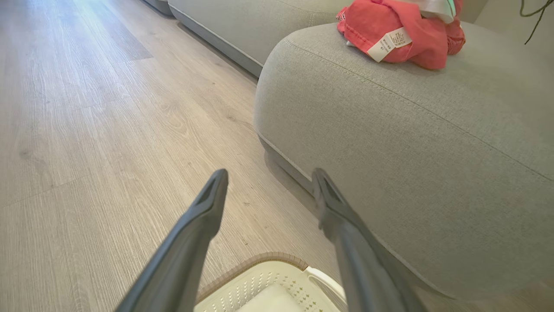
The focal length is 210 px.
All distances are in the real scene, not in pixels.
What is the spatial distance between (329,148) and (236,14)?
2.417ft

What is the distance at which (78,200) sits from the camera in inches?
18.09

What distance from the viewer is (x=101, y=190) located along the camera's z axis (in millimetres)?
485

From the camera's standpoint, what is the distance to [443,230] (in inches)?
11.11

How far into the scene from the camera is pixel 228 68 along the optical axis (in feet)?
3.321

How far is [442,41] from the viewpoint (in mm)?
288

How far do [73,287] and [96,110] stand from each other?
21.43 inches

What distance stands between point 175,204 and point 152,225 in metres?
0.064

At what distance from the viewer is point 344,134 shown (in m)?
0.342

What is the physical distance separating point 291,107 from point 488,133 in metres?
0.284

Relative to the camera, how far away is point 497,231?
243 mm

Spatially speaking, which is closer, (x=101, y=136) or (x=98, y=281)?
(x=98, y=281)

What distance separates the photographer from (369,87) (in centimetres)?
30.7

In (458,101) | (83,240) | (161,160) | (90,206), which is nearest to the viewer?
(458,101)

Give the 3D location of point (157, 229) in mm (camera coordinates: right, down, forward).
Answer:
(-249, 170, 442)

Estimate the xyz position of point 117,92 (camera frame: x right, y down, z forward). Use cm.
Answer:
(-57.3, -20.2, 75.4)

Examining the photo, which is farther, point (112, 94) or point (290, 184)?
point (112, 94)

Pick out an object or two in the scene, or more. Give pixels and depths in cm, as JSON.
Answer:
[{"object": "grey seat", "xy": [389, 152], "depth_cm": 29.9}]
